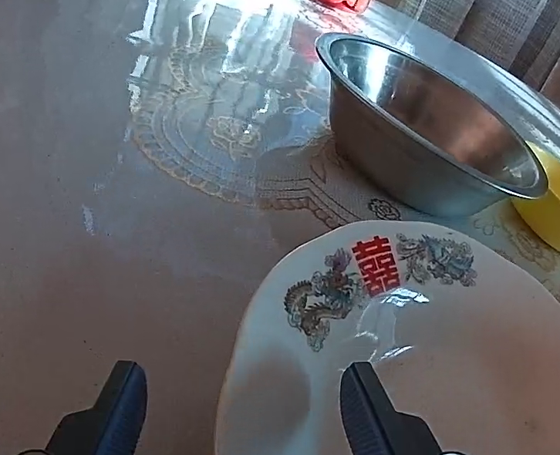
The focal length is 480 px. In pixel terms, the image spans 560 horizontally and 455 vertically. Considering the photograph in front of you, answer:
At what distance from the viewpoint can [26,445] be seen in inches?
4.25

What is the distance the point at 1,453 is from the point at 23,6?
331mm

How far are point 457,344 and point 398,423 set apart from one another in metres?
0.109

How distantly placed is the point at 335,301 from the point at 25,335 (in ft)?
0.332

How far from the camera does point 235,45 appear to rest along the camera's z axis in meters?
0.373

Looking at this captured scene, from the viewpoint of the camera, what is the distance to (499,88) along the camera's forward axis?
0.712 meters

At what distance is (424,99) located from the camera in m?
0.350

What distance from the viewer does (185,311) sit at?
0.165 metres

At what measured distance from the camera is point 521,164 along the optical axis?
0.303 metres

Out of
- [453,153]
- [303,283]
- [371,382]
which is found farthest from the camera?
[453,153]

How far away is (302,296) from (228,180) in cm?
10.3

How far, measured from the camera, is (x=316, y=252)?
0.155 metres

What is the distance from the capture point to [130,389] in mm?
99

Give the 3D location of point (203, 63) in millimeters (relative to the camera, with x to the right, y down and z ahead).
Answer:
(-53, -117, 322)

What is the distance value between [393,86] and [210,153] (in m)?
0.174

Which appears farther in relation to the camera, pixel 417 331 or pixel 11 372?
pixel 417 331

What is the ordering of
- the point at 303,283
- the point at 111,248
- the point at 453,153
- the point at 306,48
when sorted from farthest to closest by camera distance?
the point at 306,48 → the point at 453,153 → the point at 111,248 → the point at 303,283

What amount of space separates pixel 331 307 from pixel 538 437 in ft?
0.393

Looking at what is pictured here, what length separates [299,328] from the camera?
13.7 cm

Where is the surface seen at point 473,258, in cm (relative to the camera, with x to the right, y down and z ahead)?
(8.6, 1.3, 19.9)

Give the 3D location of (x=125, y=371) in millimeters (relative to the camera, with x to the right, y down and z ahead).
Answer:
(-36, 33, 103)

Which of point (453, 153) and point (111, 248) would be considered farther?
point (453, 153)
